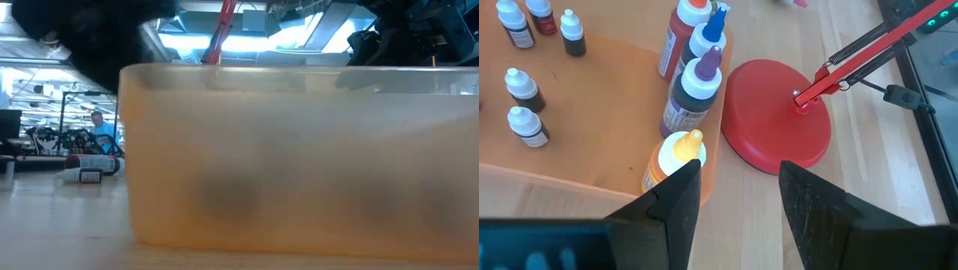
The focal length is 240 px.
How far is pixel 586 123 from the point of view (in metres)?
0.22

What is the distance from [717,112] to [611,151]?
109mm

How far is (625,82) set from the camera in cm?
25.5

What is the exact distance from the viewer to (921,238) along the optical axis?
0.133 ft

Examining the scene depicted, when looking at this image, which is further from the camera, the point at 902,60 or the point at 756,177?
the point at 902,60

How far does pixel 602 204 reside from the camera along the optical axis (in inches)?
7.97

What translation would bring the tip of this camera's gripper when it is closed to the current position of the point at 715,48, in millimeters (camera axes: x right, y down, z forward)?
(-12, -74, 47)

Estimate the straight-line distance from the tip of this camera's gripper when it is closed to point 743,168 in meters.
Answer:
0.16

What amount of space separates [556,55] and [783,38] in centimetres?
31.0

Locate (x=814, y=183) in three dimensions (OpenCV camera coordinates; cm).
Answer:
(3.2, 1.6, 8.1)

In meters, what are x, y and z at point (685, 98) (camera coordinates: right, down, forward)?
(-0.023, -0.026, 0.177)

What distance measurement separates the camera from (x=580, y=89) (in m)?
0.23

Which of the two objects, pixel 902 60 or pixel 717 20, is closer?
pixel 717 20

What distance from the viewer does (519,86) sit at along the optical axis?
7.01 inches

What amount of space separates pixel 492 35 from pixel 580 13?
0.274 feet

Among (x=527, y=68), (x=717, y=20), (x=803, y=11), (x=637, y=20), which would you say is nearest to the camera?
(x=717, y=20)

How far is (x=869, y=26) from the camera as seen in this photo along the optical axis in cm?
50.6

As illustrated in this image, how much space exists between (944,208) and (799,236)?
0.42 meters

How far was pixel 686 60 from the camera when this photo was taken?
200 millimetres

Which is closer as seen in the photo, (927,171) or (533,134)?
(533,134)

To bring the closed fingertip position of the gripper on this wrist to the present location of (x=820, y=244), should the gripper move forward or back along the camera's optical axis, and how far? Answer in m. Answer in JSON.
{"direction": "back", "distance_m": 0.037}

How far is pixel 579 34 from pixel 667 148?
0.16 metres

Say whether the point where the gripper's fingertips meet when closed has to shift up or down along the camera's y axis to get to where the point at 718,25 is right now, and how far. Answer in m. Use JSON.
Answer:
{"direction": "up", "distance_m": 0.098}

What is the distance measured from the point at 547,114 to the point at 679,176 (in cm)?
19.1

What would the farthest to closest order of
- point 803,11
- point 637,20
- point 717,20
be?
point 803,11, point 637,20, point 717,20

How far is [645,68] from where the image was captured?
0.888ft

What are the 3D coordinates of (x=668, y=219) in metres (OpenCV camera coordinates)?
(-0.012, 0.021, 0.061)
